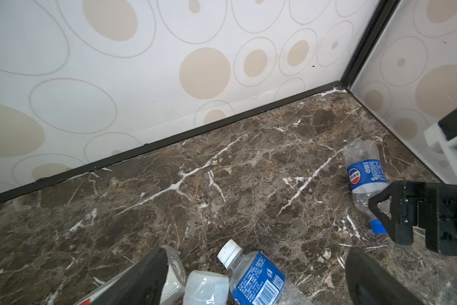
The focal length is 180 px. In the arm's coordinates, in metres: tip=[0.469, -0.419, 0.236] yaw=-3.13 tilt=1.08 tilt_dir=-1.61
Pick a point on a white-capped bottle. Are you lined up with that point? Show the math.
White-capped bottle: at (256, 284)
Spot straight below the gripper: (244, 277)
Error right in the picture ≈ 0.015 m
Error up in the picture ≈ -0.008 m
Picture right, in the arm's axes = (cos(yaw), sin(yaw)) = (cos(-3.13), sin(-3.13)) = (-1.000, -0.012)
Picture up, in the arm's axes = (-sin(yaw), cos(yaw)) = (0.012, -1.000)
Move = error right × picture right + error up × picture up = 0.015 × (-1.000, -0.012) + (-0.008) × (0.012, -1.000) = (-0.015, 0.008) m
Goal = tip + move = (0.469, -0.419) + (-0.015, 0.008) = (0.454, -0.411) m
Length of the move = √((-0.015)² + 0.008²) = 0.017 m
Lined up (within 0.02 m)? 0.017 < 0.02, so yes
